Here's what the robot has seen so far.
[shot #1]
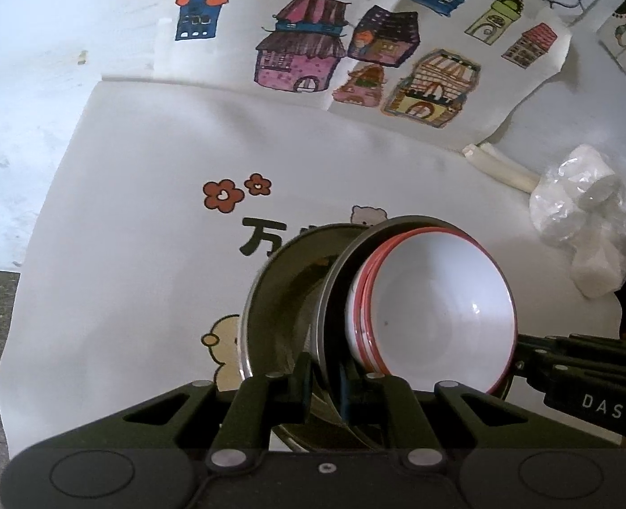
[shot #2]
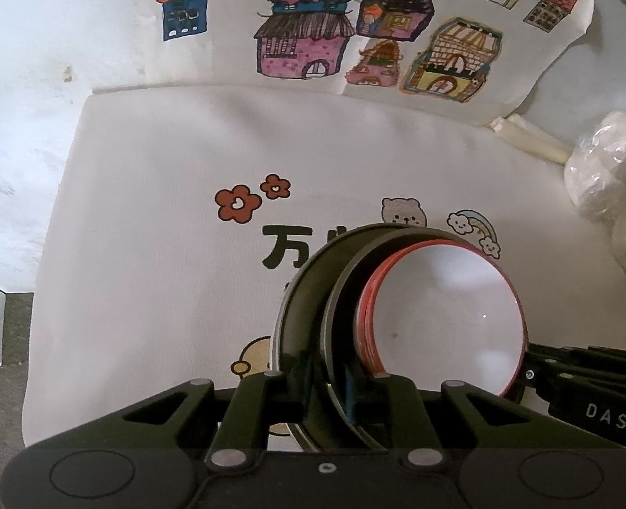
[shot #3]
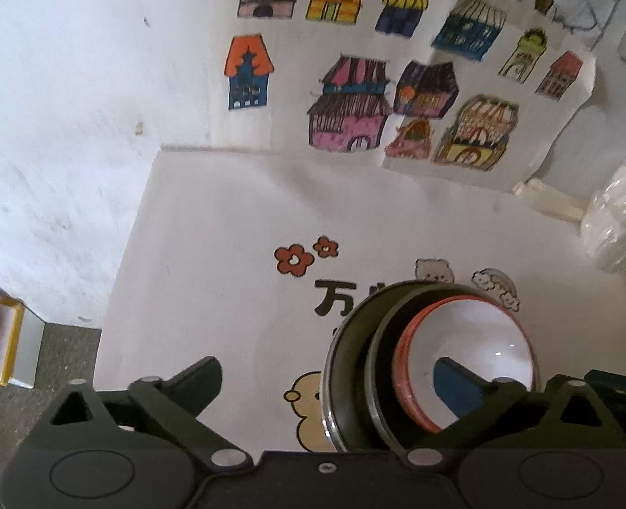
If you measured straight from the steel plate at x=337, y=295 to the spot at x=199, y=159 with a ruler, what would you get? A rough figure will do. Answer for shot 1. 188 millimetres.
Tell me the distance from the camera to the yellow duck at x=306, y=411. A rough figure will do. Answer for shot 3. 214 millimetres.
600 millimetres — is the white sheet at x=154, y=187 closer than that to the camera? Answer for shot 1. Yes.
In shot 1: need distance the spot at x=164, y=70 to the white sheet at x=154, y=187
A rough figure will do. 140 millimetres.
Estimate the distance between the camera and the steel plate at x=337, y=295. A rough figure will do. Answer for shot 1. 143 millimetres.
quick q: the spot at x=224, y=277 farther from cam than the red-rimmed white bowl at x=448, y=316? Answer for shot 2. Yes.
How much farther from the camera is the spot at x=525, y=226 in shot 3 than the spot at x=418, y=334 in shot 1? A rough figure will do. 187 millimetres.
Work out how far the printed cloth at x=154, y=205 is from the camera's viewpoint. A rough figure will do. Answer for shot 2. 220 millimetres.
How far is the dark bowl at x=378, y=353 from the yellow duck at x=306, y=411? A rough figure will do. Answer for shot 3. 75 millimetres.
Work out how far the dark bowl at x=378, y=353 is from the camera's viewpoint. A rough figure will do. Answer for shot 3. 182 millimetres.
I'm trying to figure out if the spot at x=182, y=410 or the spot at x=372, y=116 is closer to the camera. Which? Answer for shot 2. The spot at x=182, y=410.
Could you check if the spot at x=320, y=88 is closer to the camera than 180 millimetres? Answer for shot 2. No.
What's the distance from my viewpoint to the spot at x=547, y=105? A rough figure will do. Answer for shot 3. 274 millimetres.
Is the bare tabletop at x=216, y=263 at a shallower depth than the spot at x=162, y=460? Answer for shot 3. No.
